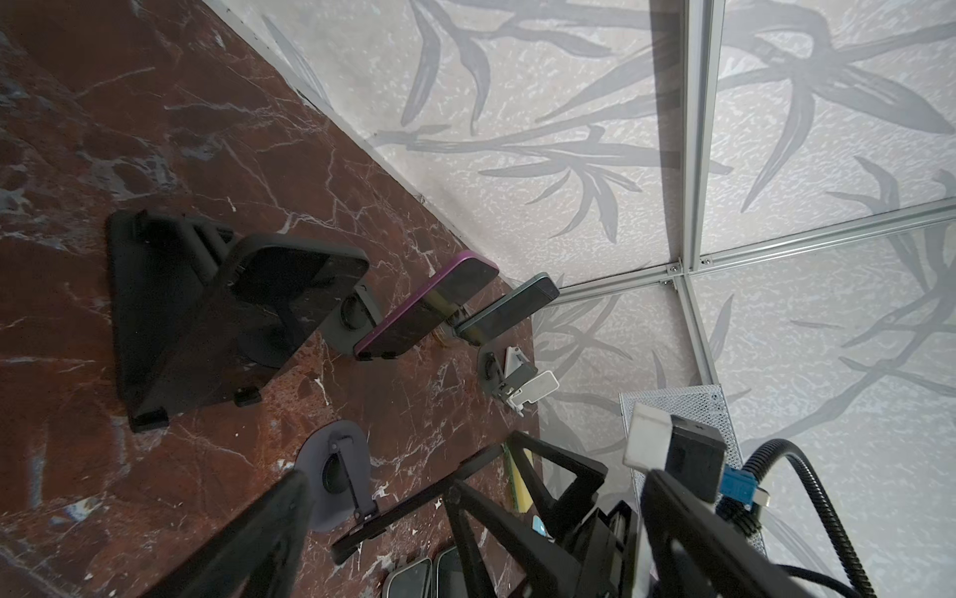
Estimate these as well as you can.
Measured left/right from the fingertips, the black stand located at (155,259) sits 0.21 m to the left.
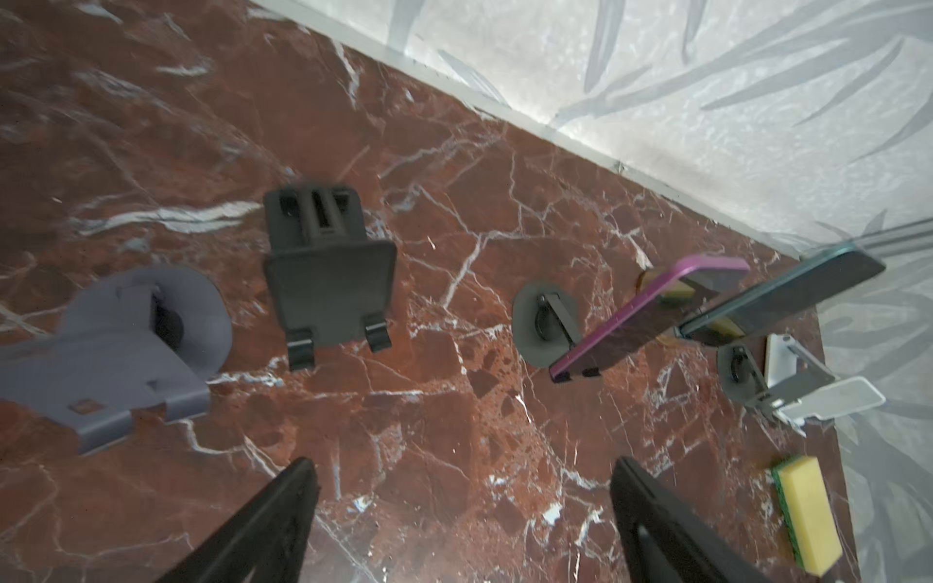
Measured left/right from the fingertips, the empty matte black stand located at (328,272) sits 0.07 m to the left.
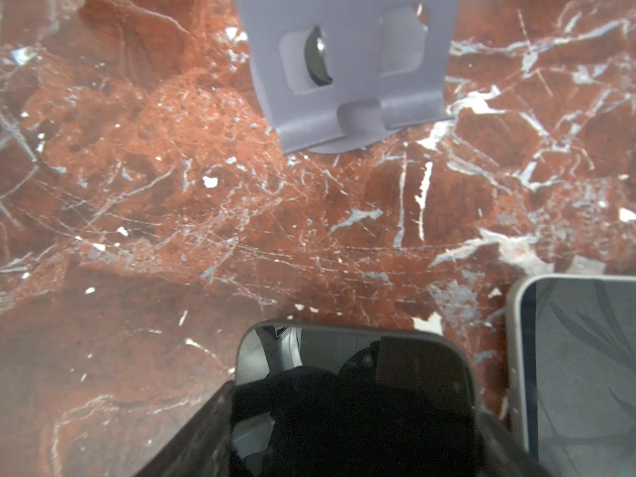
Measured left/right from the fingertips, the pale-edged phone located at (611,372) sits 0.09 m to the right.
